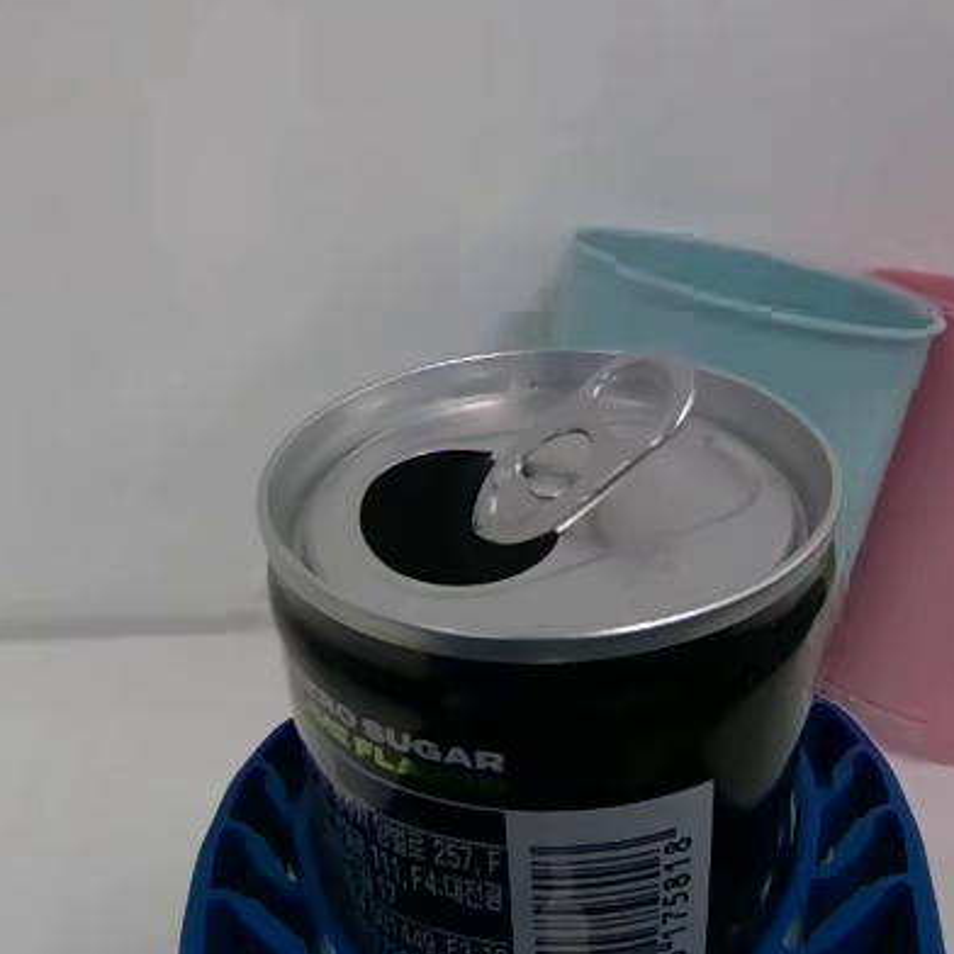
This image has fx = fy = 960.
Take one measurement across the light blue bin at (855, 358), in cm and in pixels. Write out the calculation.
Actual span ≈ 14.7 cm
Edges: (557, 306), (896, 434)
Span in the image = √((896 − 557)² + (434 − 306)²) = 362 px
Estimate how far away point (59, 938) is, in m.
0.308
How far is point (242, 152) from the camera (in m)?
0.406
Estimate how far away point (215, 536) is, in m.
0.460
